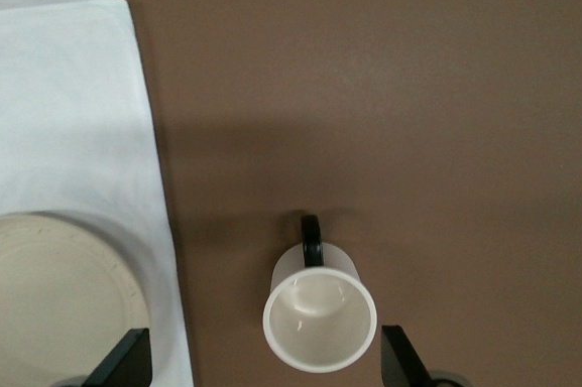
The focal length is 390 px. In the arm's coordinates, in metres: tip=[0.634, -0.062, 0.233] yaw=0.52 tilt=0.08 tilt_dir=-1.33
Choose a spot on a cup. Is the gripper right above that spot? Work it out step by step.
Cup: at (320, 315)
Going straight down, the gripper lands at: (283, 206)
Offset right in the image ~ 0.036 m
Offset up in the image ~ -0.113 m
Image right, in the arm's axes = (cos(yaw), sin(yaw)) = (cos(0.52), sin(0.52)) = (0.868, 0.497)
Image up, in the arm's axes = (-sin(yaw), cos(yaw)) = (-0.497, 0.868)
Move = offset right * image right + offset up * image up = 0.036 * (0.868, 0.497) + (-0.113) * (-0.497, 0.868) = (0.087, -0.080) m
Target = tip + move = (0.634, -0.062) + (0.087, -0.080) = (0.721, -0.142) m
Distance to move = sqrt(0.087**2 + (-0.080)**2) = 0.118 m
Lined up (within 0.02 m)? 0.118 >= 0.02, so no
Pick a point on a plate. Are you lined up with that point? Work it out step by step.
Plate: at (54, 297)
Going straight down, the gripper lands at: (283, 206)
Offset right in the image ~ -0.240 m
Offset up in the image ~ -0.094 m
Image right, in the arm's axes = (cos(yaw), sin(yaw)) = (cos(0.52), sin(0.52)) = (0.868, 0.497)
Image up, in the arm's axes = (-sin(yaw), cos(yaw)) = (-0.497, 0.868)
Move = offset right * image right + offset up * image up = -0.240 * (0.868, 0.497) + (-0.094) * (-0.497, 0.868) = (-0.162, -0.201) m
Target = tip + move = (0.634, -0.062) + (-0.162, -0.201) = (0.472, -0.263) m
Distance to move = sqrt((-0.162)**2 + (-0.201)**2) = 0.258 m
Lined up (within 0.02 m)? 0.258 >= 0.02, so no
